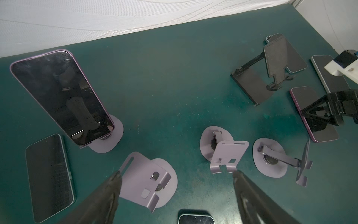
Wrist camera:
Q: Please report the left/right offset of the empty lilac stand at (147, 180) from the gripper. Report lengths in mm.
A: The lateral shift required before the jaws line up with the empty lilac stand at (147, 180) is 45 millimeters left.
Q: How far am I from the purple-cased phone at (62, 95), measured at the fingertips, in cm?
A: From the fingertips, the distance to the purple-cased phone at (62, 95) comes to 21.2 centimeters.
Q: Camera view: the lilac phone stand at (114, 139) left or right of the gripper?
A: The lilac phone stand at (114, 139) is positioned to the gripper's left.
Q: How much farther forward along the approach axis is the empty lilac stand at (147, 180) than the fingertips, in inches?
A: The forward distance from the fingertips along the gripper's axis to the empty lilac stand at (147, 180) is 2.8 inches.
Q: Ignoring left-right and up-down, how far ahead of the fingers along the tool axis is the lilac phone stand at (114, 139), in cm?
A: The forward distance from the fingertips along the gripper's axis to the lilac phone stand at (114, 139) is 17.5 centimeters.
